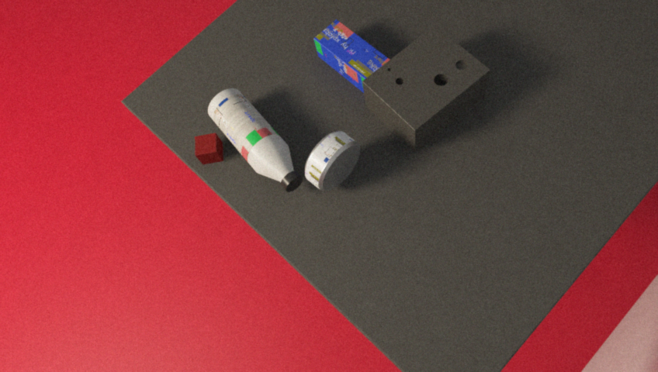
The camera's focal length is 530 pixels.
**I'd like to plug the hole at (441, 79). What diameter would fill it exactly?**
2.0 cm

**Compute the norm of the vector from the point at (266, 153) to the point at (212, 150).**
9.9 cm

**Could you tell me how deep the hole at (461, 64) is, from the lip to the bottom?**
0.5 cm

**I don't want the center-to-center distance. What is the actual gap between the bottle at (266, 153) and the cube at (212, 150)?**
0.9 cm

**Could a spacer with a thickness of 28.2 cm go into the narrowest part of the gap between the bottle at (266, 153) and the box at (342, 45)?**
No

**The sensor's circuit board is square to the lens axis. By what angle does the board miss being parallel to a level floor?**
25°

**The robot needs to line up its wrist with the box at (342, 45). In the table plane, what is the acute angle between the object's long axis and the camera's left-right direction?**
47°

